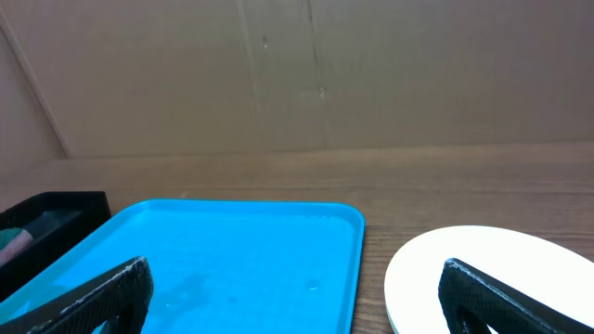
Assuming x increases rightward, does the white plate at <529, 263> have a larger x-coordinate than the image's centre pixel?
yes
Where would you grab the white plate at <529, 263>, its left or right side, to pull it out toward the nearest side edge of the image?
right
